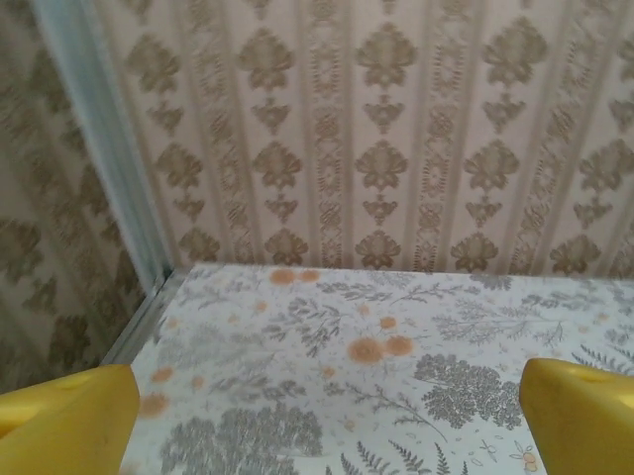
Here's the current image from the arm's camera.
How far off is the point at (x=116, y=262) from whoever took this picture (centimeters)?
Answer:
55.8 cm
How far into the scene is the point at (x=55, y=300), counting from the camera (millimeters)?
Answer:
447 mm
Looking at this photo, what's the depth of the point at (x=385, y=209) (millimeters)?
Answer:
549 mm
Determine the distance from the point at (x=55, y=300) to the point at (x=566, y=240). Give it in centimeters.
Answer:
66.9 cm
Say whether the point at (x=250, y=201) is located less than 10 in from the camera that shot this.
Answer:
nope
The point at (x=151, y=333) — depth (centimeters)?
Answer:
49.6 cm
